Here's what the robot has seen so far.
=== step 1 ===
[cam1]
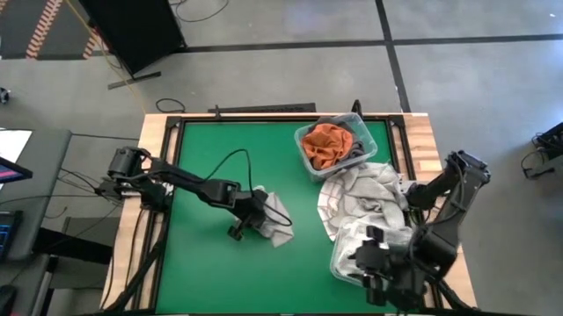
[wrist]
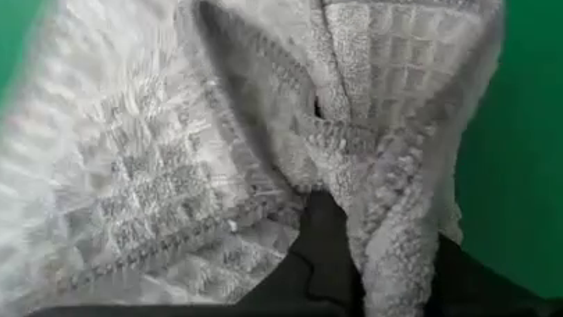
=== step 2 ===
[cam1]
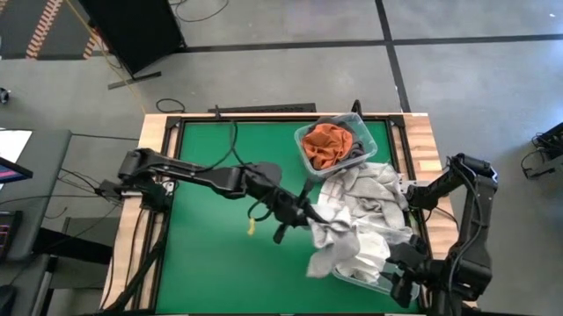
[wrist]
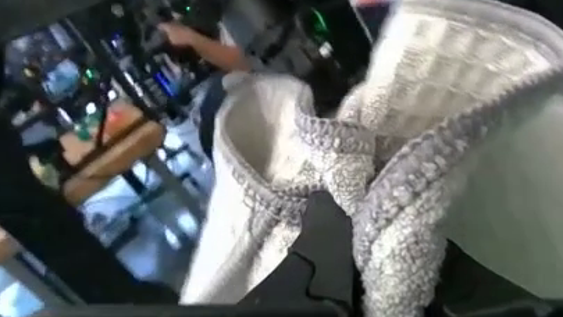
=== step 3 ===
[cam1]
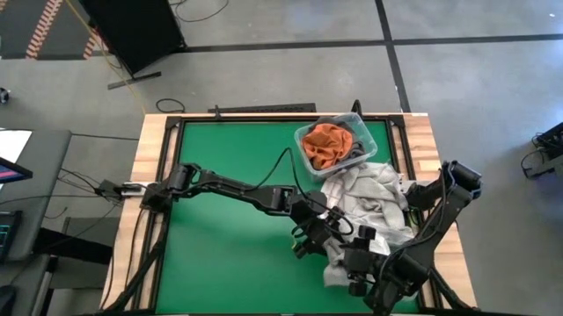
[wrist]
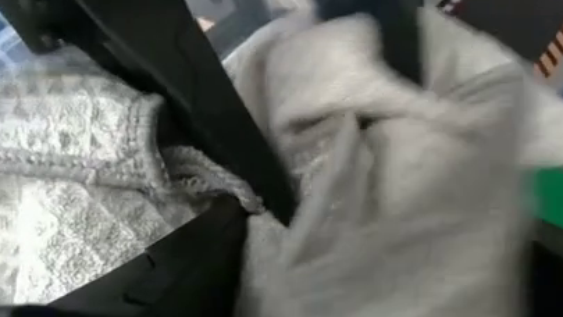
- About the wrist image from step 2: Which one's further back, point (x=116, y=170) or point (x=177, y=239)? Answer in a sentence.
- The farther one is point (x=177, y=239).
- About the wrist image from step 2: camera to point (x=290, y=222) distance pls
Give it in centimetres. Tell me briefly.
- Depth: 11.9 centimetres.
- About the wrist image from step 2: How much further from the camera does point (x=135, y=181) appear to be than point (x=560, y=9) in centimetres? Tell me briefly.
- Approximately 99.2 centimetres.
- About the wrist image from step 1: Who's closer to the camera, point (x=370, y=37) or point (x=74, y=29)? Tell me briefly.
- Point (x=370, y=37), by the look of it.
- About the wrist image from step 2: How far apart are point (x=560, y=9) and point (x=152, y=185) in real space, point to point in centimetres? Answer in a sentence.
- It comes to 228.7 centimetres.
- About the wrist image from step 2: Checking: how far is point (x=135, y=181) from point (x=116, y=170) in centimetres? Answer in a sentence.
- I'd say 121.1 centimetres.
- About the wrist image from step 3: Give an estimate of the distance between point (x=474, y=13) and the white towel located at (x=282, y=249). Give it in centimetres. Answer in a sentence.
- I'd say 171.2 centimetres.
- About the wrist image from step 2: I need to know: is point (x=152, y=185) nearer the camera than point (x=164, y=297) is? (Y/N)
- N
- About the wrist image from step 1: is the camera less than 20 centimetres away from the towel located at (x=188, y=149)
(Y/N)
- Y
